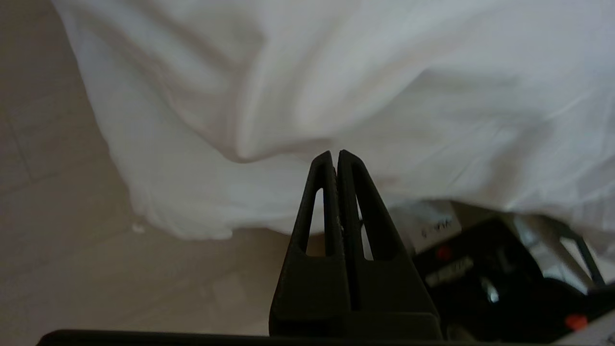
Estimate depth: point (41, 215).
~0.731 m
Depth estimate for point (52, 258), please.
~0.735 m
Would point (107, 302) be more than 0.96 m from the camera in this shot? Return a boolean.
false
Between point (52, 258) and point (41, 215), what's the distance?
~0.105 m
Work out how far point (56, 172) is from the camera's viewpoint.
~0.749 m
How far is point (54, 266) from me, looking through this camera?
~0.739 m
